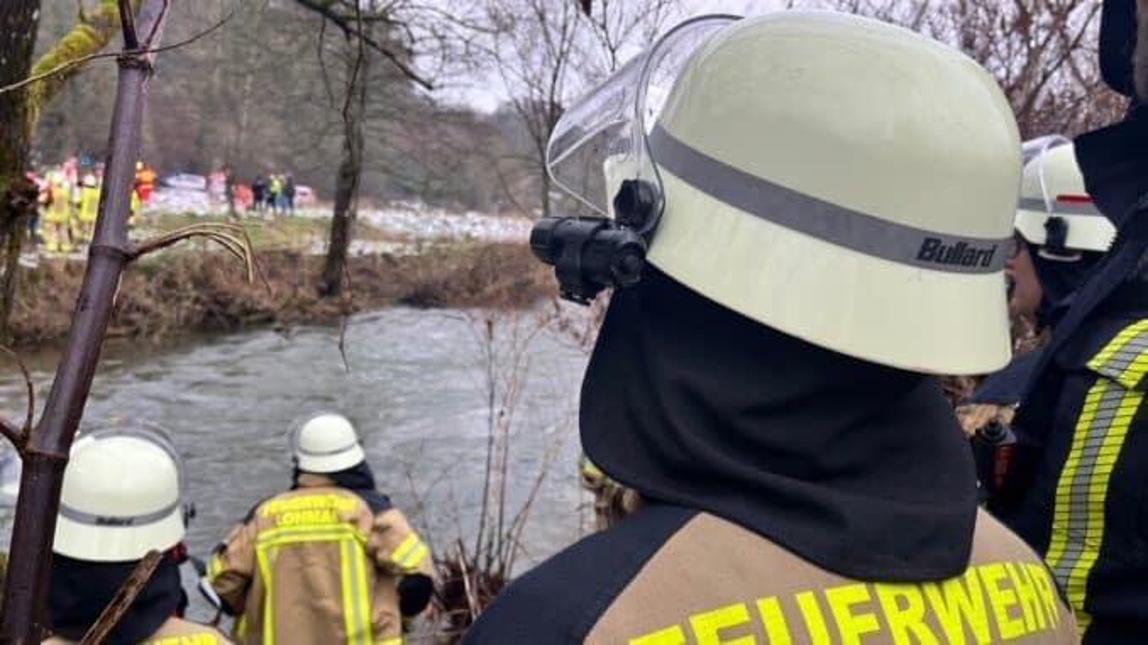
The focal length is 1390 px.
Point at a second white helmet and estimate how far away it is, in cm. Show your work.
Location: (121, 496)
Opposite edges: (87, 559), (156, 430)
Size in pixels = √((156 − 87)² + (559 − 430)²) = 146 px
Actual size ≈ 21.8 cm
Distance from the camera = focal length × actual size / size in pixels = 1390 × 21.8 / 146 = 207.5 cm
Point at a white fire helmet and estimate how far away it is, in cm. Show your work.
Location: (818, 180)
Opposite edges: (598, 88), (1004, 261)
Size in pixels = √((1004 − 598)² + (261 − 88)²) = 441 px
Actual size ≈ 30.8 cm
Distance from the camera = focal length × actual size / size in pixels = 1390 × 30.8 / 441 = 97.1 cm
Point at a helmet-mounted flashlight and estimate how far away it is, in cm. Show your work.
Location: (600, 244)
Opposite edges: (554, 273), (661, 203)
Size in pixels = √((661 − 554)² + (273 − 203)²) = 128 px
Actual size ≈ 9.4 cm
Distance from the camera = focal length × actual size / size in pixels = 1390 × 9.4 / 128 = 102.1 cm
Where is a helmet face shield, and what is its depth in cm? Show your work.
Location: (622, 121)
Opposite edges: (569, 193), (703, 16)
Size in pixels = √((703 − 569)² + (193 − 16)²) = 222 px
Actual size ≈ 19.1 cm
Distance from the camera = focal length × actual size / size in pixels = 1390 × 19.1 / 222 = 119.6 cm
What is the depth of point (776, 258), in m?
0.96
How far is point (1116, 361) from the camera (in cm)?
129.5
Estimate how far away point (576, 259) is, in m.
1.02
